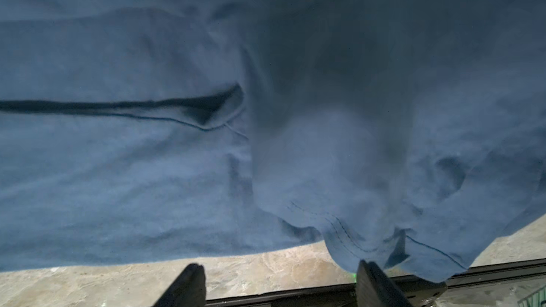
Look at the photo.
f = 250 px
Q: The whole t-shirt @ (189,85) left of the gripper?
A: Yes.
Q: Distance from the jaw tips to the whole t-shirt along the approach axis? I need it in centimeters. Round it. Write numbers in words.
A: Four centimetres.
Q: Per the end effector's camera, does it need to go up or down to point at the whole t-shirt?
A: Up.
